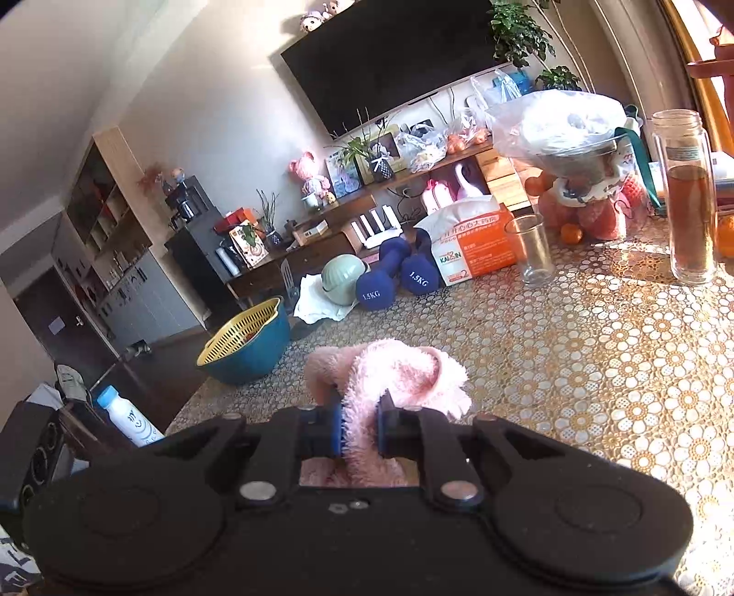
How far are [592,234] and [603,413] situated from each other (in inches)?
10.85

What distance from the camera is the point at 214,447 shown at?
68 millimetres

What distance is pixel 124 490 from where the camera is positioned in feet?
0.149

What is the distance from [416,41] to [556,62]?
69.1 cm

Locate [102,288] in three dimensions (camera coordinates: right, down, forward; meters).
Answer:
(-3.442, -0.329, 3.578)

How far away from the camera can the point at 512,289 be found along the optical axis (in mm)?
399

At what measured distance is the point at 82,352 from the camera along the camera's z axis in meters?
3.468

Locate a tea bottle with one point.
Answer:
(688,202)

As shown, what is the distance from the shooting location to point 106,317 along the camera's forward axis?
12.727 feet

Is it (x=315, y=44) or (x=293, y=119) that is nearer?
(x=315, y=44)

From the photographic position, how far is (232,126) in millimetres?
2011

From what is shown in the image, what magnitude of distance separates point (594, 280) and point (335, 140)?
1.792 metres

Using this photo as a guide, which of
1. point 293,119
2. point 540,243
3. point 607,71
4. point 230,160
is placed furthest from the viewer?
point 230,160

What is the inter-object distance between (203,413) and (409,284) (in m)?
0.412

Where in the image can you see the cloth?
(390,372)

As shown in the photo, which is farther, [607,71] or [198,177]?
[198,177]

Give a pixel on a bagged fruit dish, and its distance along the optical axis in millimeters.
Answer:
(564, 133), 301 millimeters

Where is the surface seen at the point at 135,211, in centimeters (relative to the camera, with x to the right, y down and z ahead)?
(-204.6, -91.7, 250.4)

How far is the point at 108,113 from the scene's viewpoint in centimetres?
204.2

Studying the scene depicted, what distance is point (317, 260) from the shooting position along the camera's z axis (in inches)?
80.09
